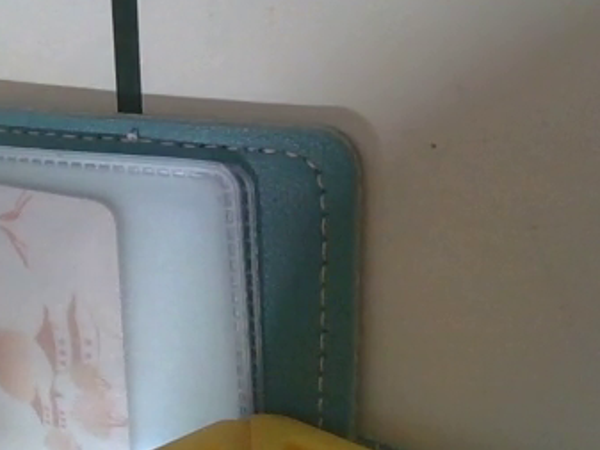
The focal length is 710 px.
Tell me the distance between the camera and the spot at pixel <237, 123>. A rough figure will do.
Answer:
8 cm.
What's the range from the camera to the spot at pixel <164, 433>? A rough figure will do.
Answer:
10 cm.
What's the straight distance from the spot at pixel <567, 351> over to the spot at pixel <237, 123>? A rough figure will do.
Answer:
4 cm.
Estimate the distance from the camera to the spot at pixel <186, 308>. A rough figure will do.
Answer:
9 cm.
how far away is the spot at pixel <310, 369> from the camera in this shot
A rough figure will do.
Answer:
9 cm.
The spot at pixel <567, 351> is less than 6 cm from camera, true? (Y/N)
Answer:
N.
